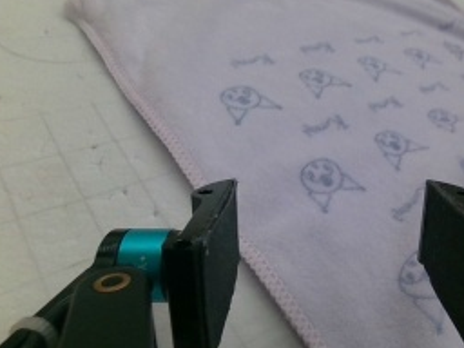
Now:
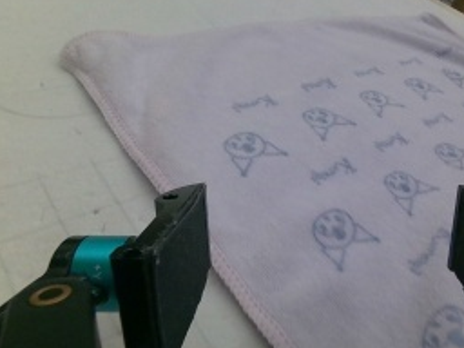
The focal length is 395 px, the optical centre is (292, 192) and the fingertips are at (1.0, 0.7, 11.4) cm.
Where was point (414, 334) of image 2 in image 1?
[391, 272]
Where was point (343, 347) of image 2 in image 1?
[322, 277]
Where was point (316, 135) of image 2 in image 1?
[311, 93]
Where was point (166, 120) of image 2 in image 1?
[165, 69]
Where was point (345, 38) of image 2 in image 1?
[348, 8]
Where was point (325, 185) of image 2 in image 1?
[316, 138]
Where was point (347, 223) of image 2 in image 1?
[334, 172]
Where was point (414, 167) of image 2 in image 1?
[405, 128]
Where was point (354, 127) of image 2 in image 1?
[349, 89]
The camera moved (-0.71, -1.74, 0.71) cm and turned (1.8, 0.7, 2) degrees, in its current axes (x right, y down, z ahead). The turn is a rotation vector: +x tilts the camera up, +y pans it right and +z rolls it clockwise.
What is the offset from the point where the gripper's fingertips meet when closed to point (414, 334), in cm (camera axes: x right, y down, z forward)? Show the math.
Same point in image 1: (391, 272)
Lens distortion: small
Without the rotation = (391, 272) rotated by (-1.8, -0.7, -2) degrees = (389, 281)
Parallax in y = 281 - 334 = -53 px
Pixels from centre = 281 - 192 = 89 px
Depth = (focal length × move down - pixels from centre × move ahead) / parallax = (395 × (-1.74) - 89 × 0.71) / (-53) = (-687.3 - 63.19) / (-53) = -750.49 / (-53) = 14.2 cm
Right of the camera = (x - centre x) × depth / focal length = (414 - 292) × 14.2 / 395 = 4.4 cm
Down from the camera = (y - centre y) × depth / focal length = (334 - 192) × 14.2 / 395 = 5.1 cm
Offset = (right, down, depth) - fingertips = (4.4, 5.1, 14.2) - (1.0, 0.7, 11.4) = (3.4, 4.4, 2.8) cm
Would closing now pinch that exact spot? no
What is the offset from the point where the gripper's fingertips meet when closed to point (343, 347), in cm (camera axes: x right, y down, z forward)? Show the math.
Same point in image 1: (322, 277)
Lens distortion: small
Without the rotation = (322, 277) rotated by (-1.8, -0.7, -2) degrees = (321, 289)
Parallax in y = 289 - 347 = -58 px
Pixels from centre = 289 - 192 = 97 px
Depth = (focal length × move down - pixels from centre × move ahead) / parallax = (395 × (-1.74) - 97 × 0.71) / (-58) = (-687.3 - 68.87) / (-58) = -756.17 / (-58) = 13.0 cm
Right of the camera = (x - centre x) × depth / focal length = (343 - 292) × 13.0 / 395 = 1.7 cm
Down from the camera = (y - centre y) × depth / focal length = (347 - 192) × 13.0 / 395 = 5.1 cm
Offset = (right, down, depth) - fingertips = (1.7, 5.1, 13.0) - (1.0, 0.7, 11.4) = (0.7, 4.4, 1.6) cm
Would closing now pinch that exact spot? no
